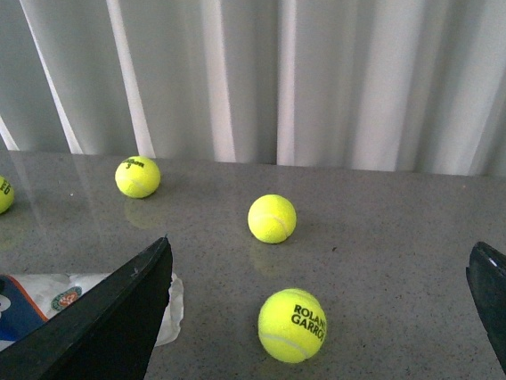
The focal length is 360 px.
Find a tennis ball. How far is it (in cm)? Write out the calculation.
Location: (291, 322)
Opposite edges: (258, 325), (326, 325)
Size in pixels = 326 - 258 = 68 px
Physical size ≈ 6.5 cm
Depth = focal length × physical size / size in pixels = 360 × 6.5 / 68 = 34.4 cm
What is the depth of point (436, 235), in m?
0.528
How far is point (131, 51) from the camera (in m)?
0.586
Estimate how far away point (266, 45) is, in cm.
61.7
